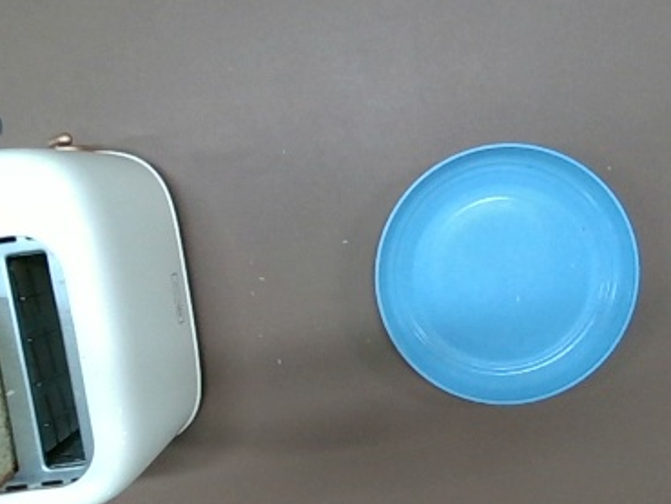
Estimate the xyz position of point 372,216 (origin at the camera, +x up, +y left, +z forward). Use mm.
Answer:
(28, -29, 552)

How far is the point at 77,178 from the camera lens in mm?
415

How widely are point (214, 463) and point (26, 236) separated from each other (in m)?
0.263

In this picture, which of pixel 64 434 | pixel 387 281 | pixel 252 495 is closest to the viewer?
pixel 64 434

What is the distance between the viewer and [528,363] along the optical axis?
54.5cm

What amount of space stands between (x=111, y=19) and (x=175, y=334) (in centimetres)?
25.0

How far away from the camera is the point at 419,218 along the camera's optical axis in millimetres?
538

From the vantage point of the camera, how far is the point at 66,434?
434mm

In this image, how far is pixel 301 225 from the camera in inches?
21.88

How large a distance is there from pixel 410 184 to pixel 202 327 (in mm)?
202

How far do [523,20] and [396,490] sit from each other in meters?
0.384

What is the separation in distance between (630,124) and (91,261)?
1.312 ft

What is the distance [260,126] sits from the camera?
0.550 meters

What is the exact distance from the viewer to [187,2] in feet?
1.788

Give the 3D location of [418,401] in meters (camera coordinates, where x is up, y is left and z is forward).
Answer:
(-0.121, -0.067, 0.563)

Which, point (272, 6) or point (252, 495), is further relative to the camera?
point (252, 495)

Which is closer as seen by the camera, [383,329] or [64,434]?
[64,434]

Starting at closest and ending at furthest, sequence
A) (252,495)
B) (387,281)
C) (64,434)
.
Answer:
(64,434)
(387,281)
(252,495)

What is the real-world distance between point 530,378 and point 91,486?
0.325 m

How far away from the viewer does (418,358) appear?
21.29 inches

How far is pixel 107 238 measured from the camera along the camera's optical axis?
1.383ft

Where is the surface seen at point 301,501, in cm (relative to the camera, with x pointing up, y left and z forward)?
(-20.6, 2.7, 57.7)

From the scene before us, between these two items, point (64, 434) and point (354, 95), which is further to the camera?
point (354, 95)
